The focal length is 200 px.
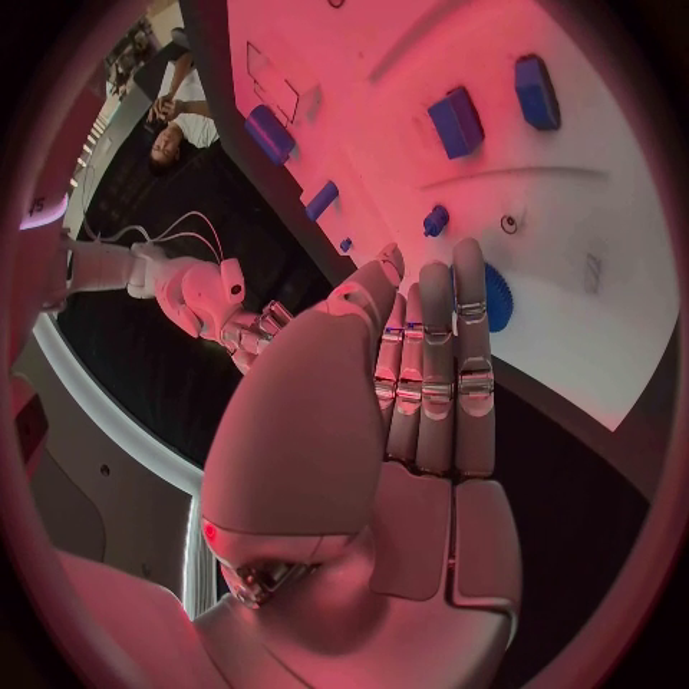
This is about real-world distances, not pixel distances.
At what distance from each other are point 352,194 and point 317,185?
2.29 inches

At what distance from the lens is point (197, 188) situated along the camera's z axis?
61.9cm

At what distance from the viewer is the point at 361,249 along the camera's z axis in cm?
26.1

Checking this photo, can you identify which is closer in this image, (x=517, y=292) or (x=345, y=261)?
(x=517, y=292)

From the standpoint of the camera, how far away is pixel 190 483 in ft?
3.603

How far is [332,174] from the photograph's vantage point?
0.568 feet

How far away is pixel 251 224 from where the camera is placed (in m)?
0.751

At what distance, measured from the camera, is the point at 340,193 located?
18.6 cm

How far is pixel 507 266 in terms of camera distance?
0.101 metres

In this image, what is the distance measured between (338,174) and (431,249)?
110 mm

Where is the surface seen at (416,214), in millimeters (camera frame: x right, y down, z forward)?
(57, -86, 140)

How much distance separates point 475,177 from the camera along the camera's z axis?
3.08 inches

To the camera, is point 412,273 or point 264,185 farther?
point 264,185

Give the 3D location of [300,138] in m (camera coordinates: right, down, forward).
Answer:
(-0.051, -0.182, 0.165)

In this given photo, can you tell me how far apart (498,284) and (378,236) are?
0.134 meters

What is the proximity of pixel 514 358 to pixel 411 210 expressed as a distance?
15.6 cm

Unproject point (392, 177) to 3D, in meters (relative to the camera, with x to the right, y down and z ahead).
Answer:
(0.036, -0.105, 0.128)

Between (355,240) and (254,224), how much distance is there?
73.3 centimetres

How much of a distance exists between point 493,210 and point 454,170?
0.098 ft

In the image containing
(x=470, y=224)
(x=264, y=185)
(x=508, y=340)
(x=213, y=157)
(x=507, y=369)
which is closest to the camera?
(x=470, y=224)

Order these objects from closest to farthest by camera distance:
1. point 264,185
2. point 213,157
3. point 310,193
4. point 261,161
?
point 310,193 < point 261,161 < point 264,185 < point 213,157

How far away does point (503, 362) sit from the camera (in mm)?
186

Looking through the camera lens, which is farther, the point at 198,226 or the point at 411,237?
the point at 198,226
